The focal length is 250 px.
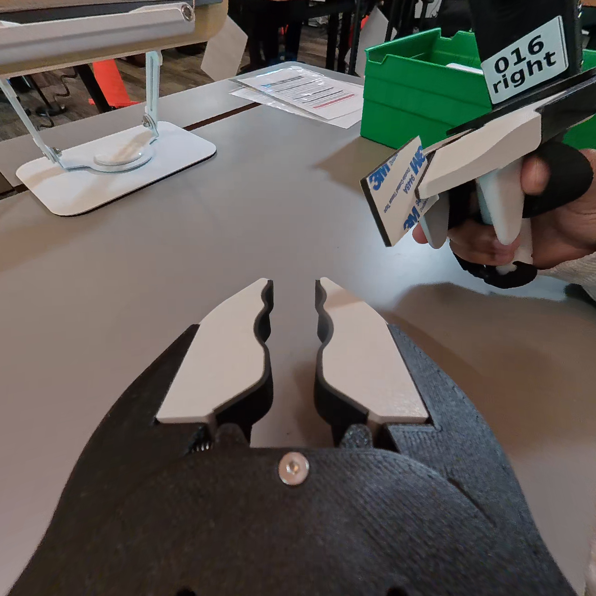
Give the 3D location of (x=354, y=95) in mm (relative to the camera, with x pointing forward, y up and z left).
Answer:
(521, 422, -117)

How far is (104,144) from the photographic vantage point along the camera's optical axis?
0.374m

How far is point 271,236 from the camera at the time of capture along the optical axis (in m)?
0.269

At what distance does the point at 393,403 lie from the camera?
6.6 cm

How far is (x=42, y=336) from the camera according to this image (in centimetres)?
19.7

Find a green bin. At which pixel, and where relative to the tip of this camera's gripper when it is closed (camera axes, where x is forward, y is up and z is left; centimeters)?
(419,97), offset (17.3, 24.6, -15.6)

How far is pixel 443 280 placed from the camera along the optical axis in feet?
0.770

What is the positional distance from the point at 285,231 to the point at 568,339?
26.4cm

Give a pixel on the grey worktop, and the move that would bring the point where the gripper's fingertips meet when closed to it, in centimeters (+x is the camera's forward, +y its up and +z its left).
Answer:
(161, 258), offset (10.4, 3.0, 13.4)

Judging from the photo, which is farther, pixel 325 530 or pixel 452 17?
pixel 452 17

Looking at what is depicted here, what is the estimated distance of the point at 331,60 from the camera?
2566 millimetres

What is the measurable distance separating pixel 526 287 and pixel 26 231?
508 millimetres

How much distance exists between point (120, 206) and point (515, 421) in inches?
16.57

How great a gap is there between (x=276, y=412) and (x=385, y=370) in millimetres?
114

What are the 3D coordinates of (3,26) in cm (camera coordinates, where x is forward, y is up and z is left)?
(17.8, 19.3, 21.0)

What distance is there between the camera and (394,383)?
71 mm

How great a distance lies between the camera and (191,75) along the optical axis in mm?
2895

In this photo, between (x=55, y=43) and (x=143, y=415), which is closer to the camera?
(x=143, y=415)

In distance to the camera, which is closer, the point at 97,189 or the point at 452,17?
the point at 97,189
